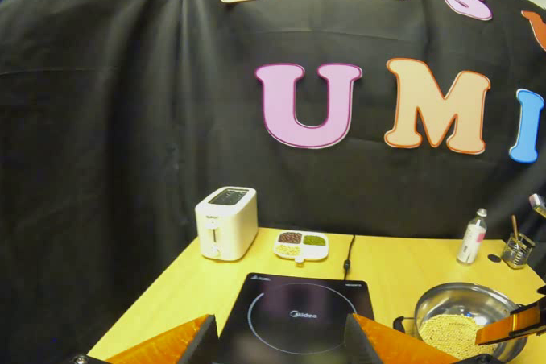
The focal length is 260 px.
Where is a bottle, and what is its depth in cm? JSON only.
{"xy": [477, 226], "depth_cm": 57.5}
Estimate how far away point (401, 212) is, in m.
0.779
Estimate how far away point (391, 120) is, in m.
0.675
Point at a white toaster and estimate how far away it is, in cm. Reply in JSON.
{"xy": [226, 212], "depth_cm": 62.2}
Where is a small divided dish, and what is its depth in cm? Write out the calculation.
Location: (301, 246)
Edge pixels: (274, 246), (328, 246)
Span in the image = 328 - 274 = 54 px
True span ≈ 15.8 cm
Distance from the camera = focal length · true span / span in the image = 260 · 15.8 / 54 = 76.1 cm
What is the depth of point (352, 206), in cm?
80.0
